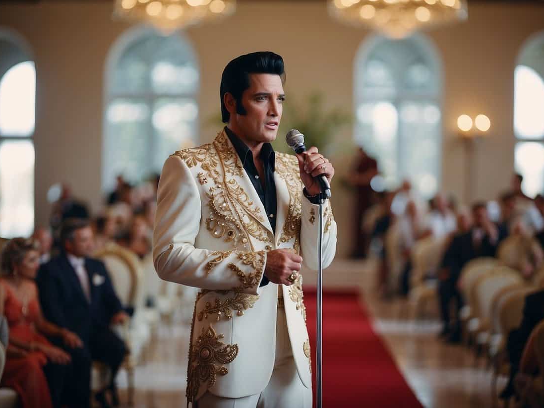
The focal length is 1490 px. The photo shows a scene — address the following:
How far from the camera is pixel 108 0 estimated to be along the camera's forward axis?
3002cm

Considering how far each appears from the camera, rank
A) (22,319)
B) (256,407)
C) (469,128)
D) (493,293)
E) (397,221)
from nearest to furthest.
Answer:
1. (256,407)
2. (22,319)
3. (493,293)
4. (397,221)
5. (469,128)

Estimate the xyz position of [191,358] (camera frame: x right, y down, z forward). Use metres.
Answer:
(-0.27, 0.51, 4.90)

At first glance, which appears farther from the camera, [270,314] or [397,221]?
[397,221]

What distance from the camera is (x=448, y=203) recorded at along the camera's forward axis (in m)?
25.5

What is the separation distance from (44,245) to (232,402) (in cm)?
729

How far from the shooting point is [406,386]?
38.4ft

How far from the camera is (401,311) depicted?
2126cm

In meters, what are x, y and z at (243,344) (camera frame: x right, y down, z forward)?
(-0.09, 0.44, 4.69)

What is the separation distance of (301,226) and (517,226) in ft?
32.0

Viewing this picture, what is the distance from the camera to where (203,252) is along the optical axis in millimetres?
4626

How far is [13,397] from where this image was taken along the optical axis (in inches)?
306

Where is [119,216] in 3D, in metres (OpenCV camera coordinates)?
(-1.87, 0.15, 18.21)

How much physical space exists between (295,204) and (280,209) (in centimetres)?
8

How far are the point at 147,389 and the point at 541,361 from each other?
477 centimetres

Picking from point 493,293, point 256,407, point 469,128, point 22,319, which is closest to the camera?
point 256,407

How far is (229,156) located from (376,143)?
2583cm

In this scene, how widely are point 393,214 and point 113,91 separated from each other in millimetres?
7885

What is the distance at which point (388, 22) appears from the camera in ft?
65.3

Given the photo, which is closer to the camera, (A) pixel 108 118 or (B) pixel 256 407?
(B) pixel 256 407

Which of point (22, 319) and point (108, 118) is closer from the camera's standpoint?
point (22, 319)

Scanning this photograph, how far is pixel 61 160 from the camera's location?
2945cm

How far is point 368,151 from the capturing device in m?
30.1
